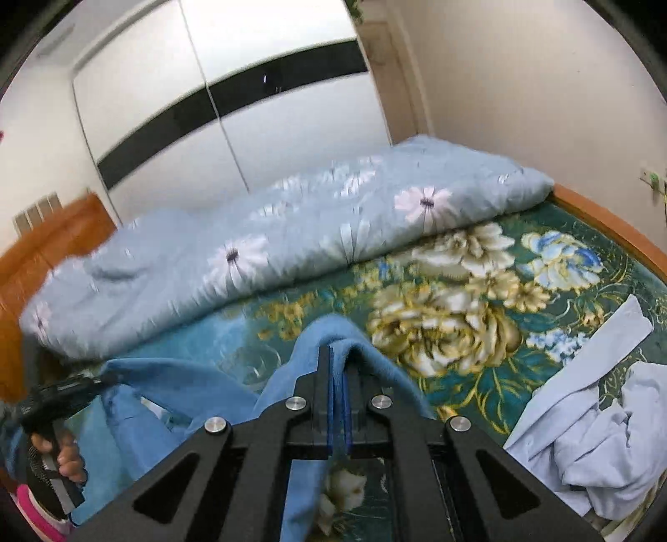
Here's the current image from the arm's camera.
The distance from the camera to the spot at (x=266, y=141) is 1.38 m.
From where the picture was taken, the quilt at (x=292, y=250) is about 0.52 m away.
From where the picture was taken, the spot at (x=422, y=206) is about 0.49 m away.
